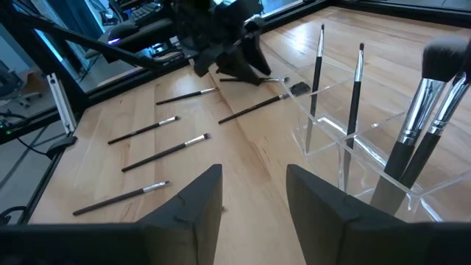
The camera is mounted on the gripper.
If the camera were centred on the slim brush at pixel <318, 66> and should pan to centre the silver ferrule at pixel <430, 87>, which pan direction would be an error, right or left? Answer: left
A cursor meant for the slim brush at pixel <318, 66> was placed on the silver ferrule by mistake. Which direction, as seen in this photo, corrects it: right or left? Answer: left
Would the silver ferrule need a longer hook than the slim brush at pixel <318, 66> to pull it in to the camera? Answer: no
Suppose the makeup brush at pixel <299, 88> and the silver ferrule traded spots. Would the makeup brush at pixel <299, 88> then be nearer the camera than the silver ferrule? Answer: yes
